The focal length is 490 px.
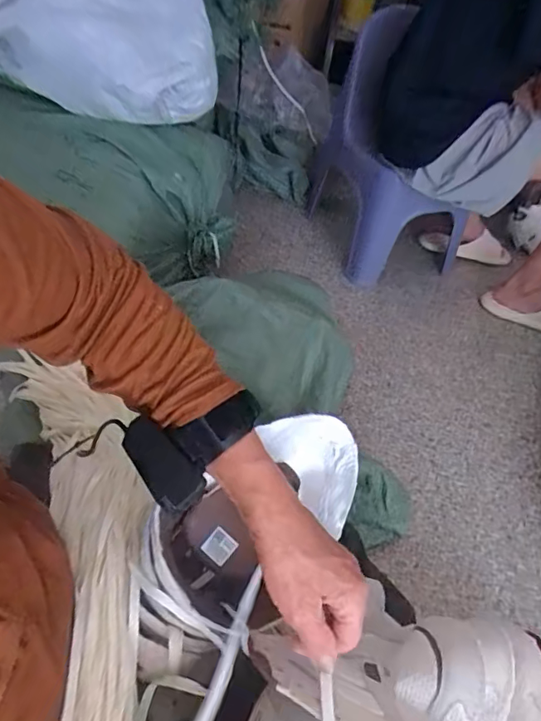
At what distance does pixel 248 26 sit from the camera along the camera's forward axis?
4.656 feet

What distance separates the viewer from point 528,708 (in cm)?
41.6

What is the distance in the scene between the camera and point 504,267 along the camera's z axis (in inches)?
57.06

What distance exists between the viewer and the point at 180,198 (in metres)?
1.090

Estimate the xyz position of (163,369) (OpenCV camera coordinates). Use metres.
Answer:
(-0.078, 0.006, 0.354)

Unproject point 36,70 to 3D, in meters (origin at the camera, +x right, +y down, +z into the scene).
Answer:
(-0.510, -0.634, 1.051)

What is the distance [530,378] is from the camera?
1.207 meters

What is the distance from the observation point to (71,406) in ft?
2.177

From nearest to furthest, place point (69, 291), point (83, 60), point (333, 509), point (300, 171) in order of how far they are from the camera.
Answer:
point (69, 291) < point (333, 509) < point (83, 60) < point (300, 171)

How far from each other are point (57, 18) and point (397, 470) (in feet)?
3.956

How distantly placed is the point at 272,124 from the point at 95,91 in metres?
0.733

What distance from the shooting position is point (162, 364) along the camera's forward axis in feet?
1.161

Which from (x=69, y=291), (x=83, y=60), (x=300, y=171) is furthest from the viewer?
(x=300, y=171)

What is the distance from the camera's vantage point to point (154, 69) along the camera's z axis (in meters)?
1.094

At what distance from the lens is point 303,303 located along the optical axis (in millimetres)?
1031

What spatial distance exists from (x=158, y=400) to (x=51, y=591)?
0.631ft

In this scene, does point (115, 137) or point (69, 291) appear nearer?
point (69, 291)

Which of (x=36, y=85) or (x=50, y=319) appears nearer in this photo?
(x=50, y=319)

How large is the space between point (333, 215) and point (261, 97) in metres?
0.526

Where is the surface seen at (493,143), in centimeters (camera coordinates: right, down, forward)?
(45.7, -44.9, 101.1)

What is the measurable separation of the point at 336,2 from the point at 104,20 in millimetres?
1150

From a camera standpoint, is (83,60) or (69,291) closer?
(69,291)

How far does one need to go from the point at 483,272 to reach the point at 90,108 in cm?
113.8
